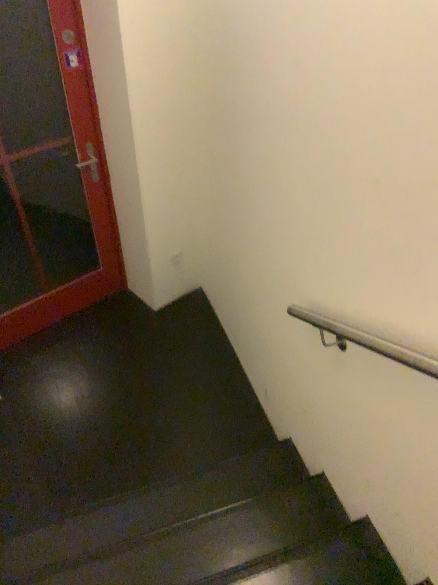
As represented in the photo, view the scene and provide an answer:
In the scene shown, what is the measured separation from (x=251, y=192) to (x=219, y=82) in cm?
52

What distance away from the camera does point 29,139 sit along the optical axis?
3.47 metres

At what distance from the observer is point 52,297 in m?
3.03

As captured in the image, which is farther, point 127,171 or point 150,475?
point 127,171

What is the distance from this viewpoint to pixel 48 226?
379 cm

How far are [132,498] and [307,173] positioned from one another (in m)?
1.53

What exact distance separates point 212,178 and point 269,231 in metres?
0.75

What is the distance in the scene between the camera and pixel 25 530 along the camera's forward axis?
1.96m

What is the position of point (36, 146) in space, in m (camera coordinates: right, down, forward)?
(-0.96, -0.74, 2.58)

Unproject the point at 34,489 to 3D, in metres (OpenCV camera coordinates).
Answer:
(-0.84, 0.92, 2.22)

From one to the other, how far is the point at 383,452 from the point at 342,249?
639mm

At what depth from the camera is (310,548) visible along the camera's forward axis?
1.62 metres

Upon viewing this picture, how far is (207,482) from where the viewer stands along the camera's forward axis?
2.11 meters

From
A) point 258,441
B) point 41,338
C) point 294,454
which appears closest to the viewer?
point 294,454

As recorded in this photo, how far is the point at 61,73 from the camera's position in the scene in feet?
8.07

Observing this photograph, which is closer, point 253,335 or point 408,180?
point 408,180

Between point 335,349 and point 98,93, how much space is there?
1701 mm

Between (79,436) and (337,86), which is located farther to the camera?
(79,436)

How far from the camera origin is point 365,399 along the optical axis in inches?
60.3

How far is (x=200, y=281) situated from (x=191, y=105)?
1194 millimetres

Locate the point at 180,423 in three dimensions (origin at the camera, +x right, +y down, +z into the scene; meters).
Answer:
(-0.20, 0.71, 2.53)

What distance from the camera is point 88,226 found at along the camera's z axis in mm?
3369

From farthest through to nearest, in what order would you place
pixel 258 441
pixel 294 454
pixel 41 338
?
pixel 41 338
pixel 258 441
pixel 294 454
